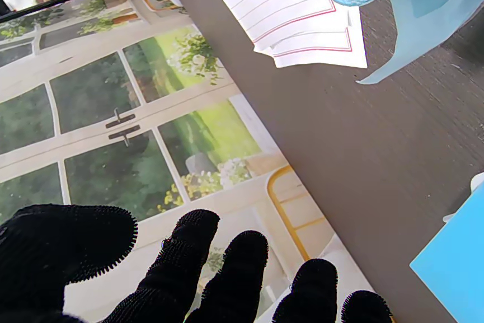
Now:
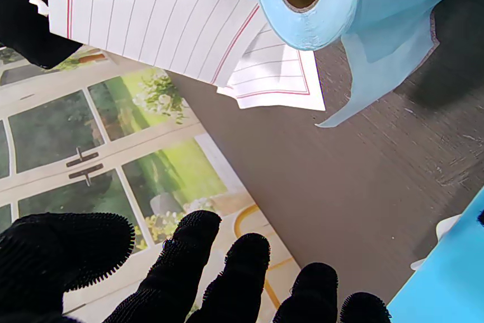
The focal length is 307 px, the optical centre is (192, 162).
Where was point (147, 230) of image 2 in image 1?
[183, 188]
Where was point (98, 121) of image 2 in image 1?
[133, 83]
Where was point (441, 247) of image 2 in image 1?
[473, 198]
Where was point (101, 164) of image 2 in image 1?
[138, 126]
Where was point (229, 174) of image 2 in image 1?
[263, 135]
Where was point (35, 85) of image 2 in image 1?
[72, 48]
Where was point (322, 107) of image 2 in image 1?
[363, 64]
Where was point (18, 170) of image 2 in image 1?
[62, 131]
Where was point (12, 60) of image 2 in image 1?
[48, 23]
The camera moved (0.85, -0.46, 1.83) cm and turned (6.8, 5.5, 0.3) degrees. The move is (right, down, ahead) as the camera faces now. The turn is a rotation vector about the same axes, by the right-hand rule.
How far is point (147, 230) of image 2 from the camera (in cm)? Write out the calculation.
Match in image 1: (183, 188)
Lens distortion: small
With the camera's turn undone = (183, 188) rotated by (-6.8, -5.5, -0.3) degrees = (153, 226)
Shift in x = 153 - 147 = 6 px, too small to triangulate
Depth by eye: about 54.3 cm
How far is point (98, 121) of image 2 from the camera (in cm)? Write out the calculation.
Match in image 1: (133, 83)
Lens distortion: small
With the camera's turn undone = (133, 83) rotated by (-6.8, -5.5, -0.3) degrees = (103, 120)
Shift in x = 103 - 98 = 5 px, too small to triangulate
Depth by eye: about 72.6 cm
